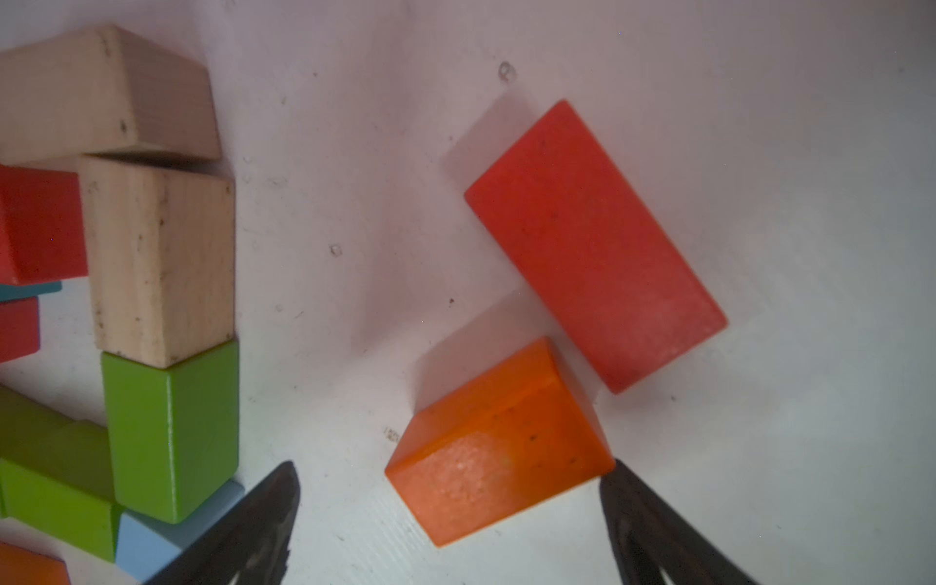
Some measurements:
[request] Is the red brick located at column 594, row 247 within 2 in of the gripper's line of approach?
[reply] No
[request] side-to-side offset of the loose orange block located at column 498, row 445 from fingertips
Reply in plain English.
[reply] Compared with the fingertips, the loose orange block located at column 498, row 445 sits off to the side by 1.2 cm right.
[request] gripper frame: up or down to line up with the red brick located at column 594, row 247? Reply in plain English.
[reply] In the gripper frame, the vertical direction toward the red brick located at column 594, row 247 is up.
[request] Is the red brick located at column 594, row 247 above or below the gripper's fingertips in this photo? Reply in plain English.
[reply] In the photo, the red brick located at column 594, row 247 is above the gripper's fingertips.
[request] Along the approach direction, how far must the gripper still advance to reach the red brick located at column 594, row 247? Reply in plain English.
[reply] Only counting the approach direction, the red brick located at column 594, row 247 is forward of the fingertip plane by 1.1 cm.
